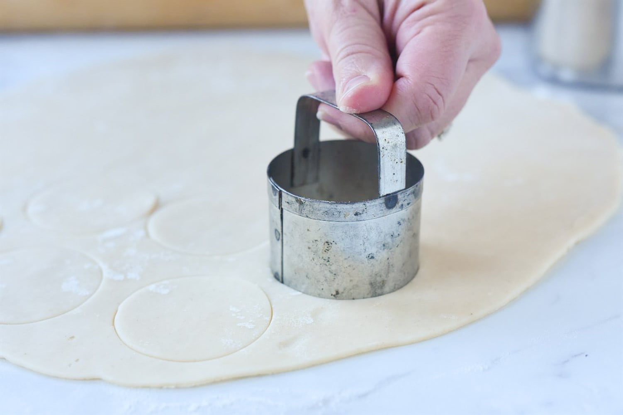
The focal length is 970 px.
How long is the cutter handle located at (375, 124) at its longest point? Answer: roughly 1.8 inches
Estimate the metal biscuit cutter located at (344, 208)'s real width, not how big it looks in the image. Answer: roughly 2.5 inches
How far away does the circular cut in dough located at (193, 318) sit from the point where this was shot? Answer: roughly 15.6 inches
Quick one: depth of the cutter handle located at (375, 124)? Answer: roughly 15.3 inches
